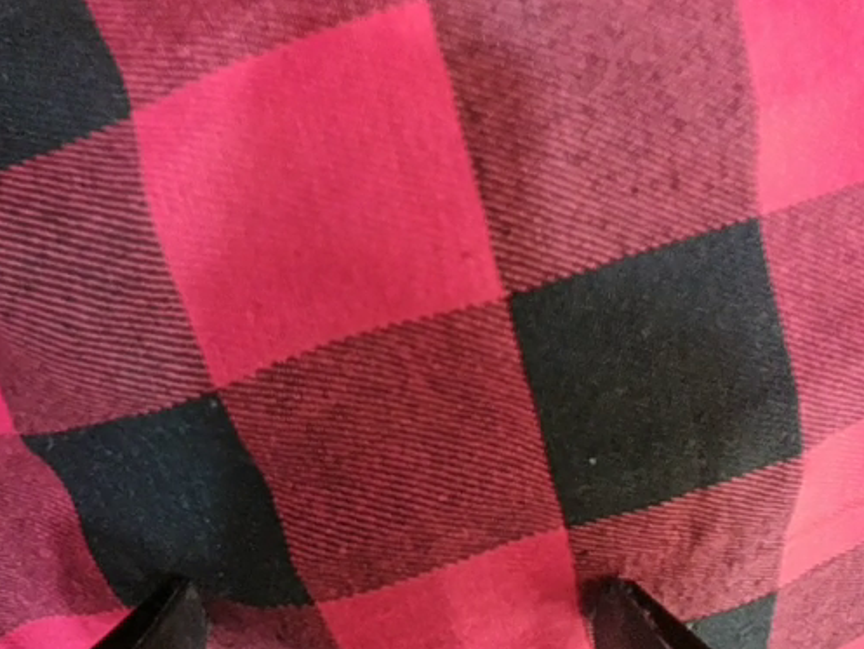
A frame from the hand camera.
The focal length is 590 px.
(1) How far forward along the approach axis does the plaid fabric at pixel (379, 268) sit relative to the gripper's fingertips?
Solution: 0.9 cm.
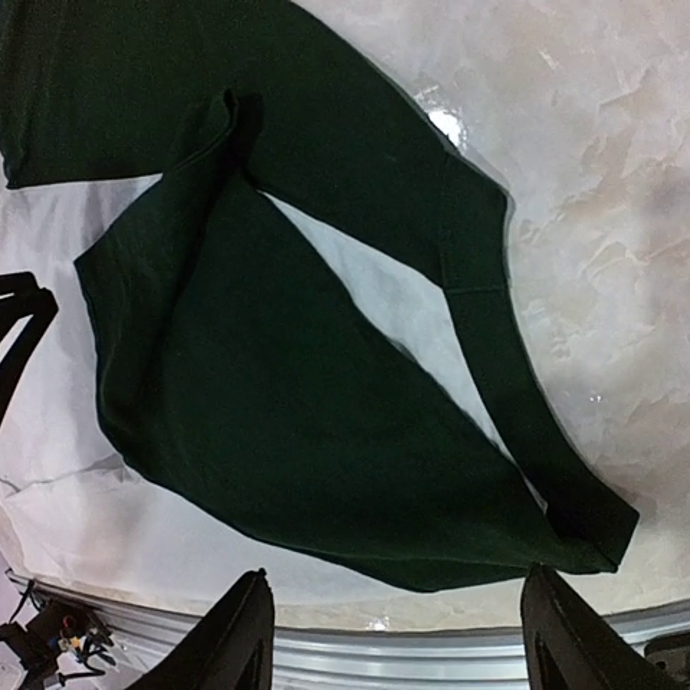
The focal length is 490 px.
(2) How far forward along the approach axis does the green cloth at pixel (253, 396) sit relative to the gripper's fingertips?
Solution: 15.2 cm.
